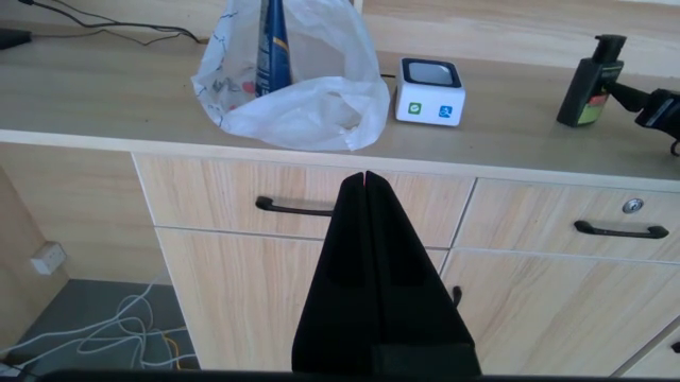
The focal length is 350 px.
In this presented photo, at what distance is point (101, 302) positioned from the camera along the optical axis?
135.2 centimetres

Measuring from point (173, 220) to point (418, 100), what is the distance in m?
0.41

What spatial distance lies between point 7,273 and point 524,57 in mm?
1717

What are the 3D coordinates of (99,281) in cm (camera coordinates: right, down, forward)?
(-100.4, 33.4, 142.0)

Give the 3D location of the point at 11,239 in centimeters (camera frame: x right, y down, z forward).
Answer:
(-110.9, 12.6, 115.0)

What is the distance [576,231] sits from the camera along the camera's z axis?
0.51 m

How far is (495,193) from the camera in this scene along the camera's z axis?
0.48m

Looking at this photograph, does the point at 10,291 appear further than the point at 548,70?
Yes

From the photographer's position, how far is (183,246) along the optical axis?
560mm

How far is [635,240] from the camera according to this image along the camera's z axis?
1.711 ft

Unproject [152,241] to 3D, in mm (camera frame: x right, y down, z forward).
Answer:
(-705, 151, 1280)

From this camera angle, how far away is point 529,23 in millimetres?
800

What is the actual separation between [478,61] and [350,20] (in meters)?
0.47

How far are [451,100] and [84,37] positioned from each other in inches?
31.56

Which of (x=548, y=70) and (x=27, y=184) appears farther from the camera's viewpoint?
(x=27, y=184)

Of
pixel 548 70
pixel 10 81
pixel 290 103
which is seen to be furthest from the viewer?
pixel 548 70

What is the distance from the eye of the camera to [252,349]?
28.37 inches

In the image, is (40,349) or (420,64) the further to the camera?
(40,349)

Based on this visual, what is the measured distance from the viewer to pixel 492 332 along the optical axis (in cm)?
68.8

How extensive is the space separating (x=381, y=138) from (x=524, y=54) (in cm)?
60.7

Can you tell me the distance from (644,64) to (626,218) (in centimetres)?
59.8

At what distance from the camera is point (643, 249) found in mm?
533

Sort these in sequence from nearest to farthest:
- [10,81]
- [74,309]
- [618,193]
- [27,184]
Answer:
[618,193], [10,81], [27,184], [74,309]
